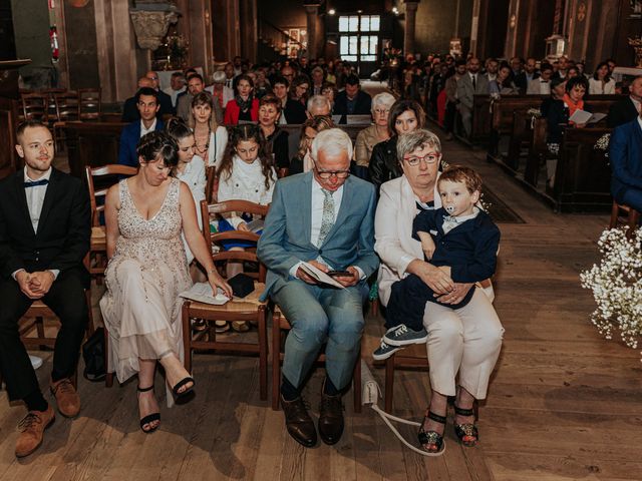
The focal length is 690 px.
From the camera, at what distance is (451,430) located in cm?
335

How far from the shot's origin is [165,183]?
11.7 feet

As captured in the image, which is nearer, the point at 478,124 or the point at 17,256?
the point at 17,256

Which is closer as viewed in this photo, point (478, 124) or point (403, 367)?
point (403, 367)

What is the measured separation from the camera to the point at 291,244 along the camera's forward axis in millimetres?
3547

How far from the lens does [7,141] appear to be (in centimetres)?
542

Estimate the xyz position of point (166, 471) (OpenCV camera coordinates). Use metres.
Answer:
(-0.67, 1.00, 3.00)

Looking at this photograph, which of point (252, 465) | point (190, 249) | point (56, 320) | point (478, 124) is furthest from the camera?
point (478, 124)

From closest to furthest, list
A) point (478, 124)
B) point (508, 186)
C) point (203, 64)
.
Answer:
point (508, 186)
point (478, 124)
point (203, 64)

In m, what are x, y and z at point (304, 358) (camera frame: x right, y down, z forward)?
(-0.08, 0.55, 3.25)

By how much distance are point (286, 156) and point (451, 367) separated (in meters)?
3.25

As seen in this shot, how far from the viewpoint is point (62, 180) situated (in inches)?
143

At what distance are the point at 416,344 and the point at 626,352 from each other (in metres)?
1.71

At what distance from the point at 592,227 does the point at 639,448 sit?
419 cm

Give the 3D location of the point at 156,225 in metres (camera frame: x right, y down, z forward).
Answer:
(-0.83, -0.07, 3.52)

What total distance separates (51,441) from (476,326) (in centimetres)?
204

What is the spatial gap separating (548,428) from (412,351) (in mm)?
769

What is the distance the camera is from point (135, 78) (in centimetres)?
1111

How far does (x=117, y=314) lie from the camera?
11.2ft

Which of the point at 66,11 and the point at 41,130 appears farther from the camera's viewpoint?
the point at 66,11

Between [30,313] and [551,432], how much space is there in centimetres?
265

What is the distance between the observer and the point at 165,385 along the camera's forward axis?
3.79 m

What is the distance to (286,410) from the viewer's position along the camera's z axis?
10.9 ft
